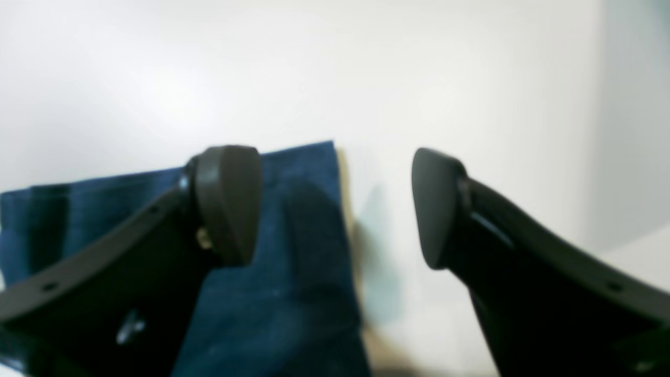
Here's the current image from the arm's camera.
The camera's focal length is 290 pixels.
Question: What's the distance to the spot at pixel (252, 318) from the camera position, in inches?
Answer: Approximately 5.1 in

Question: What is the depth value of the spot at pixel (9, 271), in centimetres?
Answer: Approximately 12.8 cm

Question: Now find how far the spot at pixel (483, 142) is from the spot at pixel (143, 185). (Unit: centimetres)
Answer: Approximately 16.3 cm

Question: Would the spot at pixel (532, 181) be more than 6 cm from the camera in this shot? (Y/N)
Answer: Y

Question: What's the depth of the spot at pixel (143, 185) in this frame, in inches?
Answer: Approximately 5.3 in

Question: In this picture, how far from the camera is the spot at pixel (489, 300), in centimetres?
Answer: Approximately 7.0 cm

